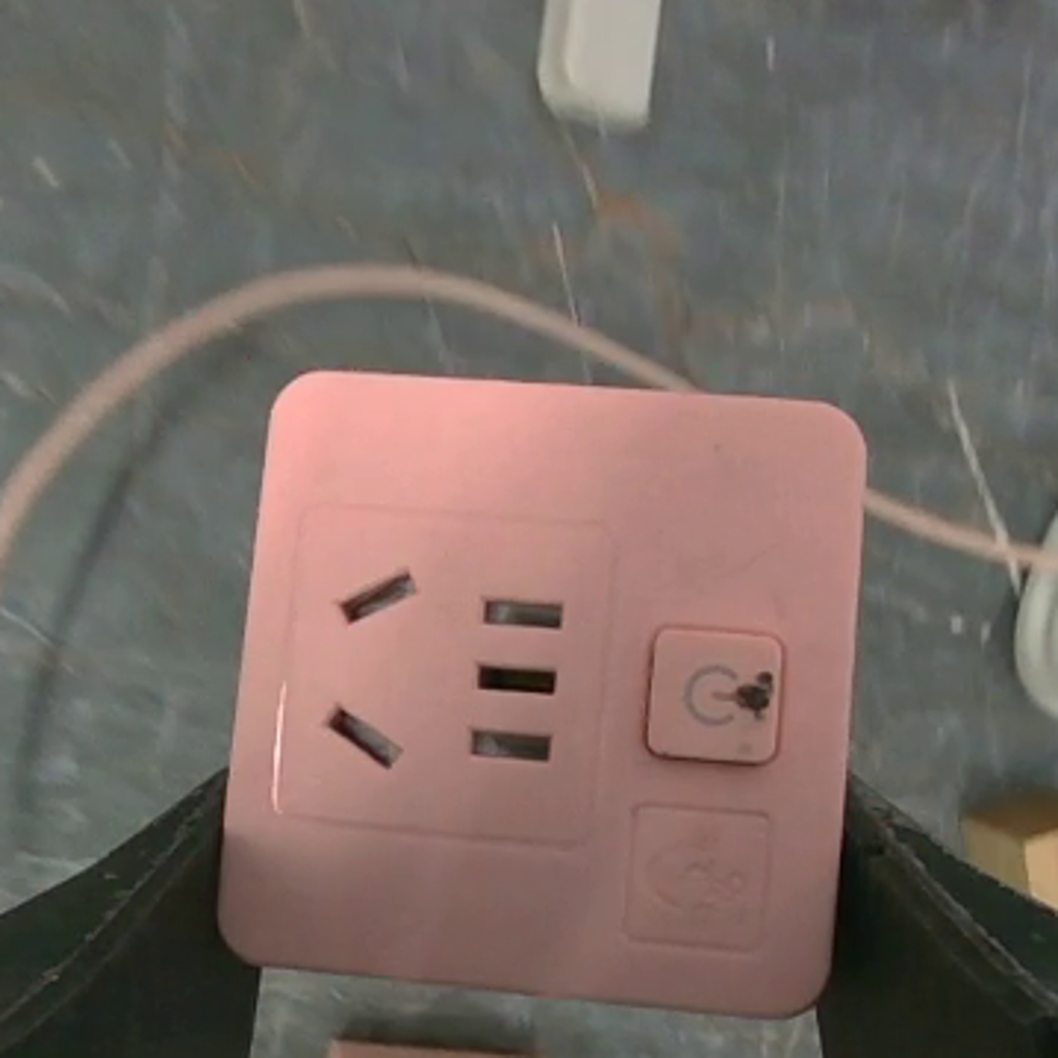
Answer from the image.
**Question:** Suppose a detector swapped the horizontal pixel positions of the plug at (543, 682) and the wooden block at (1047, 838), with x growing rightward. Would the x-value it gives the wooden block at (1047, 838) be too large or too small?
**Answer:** too small

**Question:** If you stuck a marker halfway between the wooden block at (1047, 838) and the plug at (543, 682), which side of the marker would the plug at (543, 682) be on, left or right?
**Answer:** left

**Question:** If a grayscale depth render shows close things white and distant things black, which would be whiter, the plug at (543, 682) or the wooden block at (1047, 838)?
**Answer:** the plug

